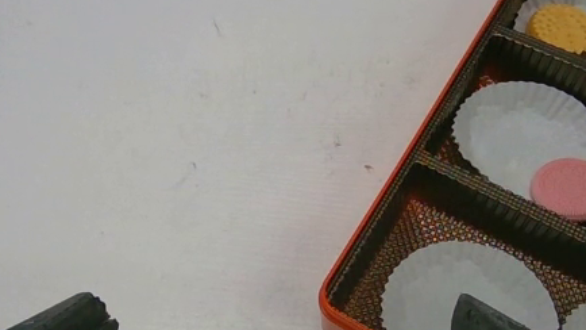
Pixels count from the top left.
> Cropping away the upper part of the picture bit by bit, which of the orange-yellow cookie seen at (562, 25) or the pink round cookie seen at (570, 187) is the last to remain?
the pink round cookie
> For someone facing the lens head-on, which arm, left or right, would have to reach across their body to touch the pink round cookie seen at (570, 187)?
right
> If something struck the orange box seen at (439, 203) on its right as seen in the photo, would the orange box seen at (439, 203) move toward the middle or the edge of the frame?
the middle
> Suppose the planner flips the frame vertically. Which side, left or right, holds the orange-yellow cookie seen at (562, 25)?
right
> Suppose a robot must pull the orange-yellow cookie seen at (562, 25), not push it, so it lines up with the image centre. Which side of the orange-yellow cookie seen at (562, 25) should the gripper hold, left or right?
left
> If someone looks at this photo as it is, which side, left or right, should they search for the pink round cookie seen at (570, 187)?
right
